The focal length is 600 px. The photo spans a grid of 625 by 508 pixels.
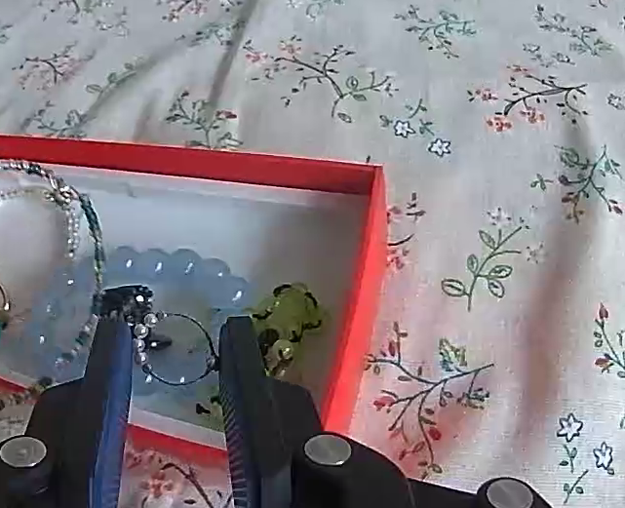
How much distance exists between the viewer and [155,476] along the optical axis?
19.4 centimetres

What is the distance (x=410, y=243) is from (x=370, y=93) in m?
0.080

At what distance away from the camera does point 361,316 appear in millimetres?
171

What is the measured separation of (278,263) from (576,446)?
0.393 ft

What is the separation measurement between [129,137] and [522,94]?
18.8 centimetres

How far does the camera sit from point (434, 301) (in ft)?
0.715

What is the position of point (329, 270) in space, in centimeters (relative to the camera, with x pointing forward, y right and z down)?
(18.2, 0.5, 0.5)

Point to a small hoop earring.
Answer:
[182, 351]

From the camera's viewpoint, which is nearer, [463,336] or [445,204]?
[463,336]

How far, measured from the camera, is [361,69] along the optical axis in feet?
0.919

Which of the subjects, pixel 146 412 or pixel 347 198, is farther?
pixel 347 198

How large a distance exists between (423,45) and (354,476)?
0.864 feet

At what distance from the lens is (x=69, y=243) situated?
0.678ft

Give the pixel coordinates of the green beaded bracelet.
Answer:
[2,375]

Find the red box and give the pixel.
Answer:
(377, 249)

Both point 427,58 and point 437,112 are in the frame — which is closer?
point 437,112

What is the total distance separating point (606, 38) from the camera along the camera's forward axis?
0.296m

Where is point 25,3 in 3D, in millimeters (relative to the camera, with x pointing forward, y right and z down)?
(375, -206, -184)

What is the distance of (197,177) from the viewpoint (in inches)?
7.96

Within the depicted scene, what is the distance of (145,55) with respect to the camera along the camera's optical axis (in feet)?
1.050
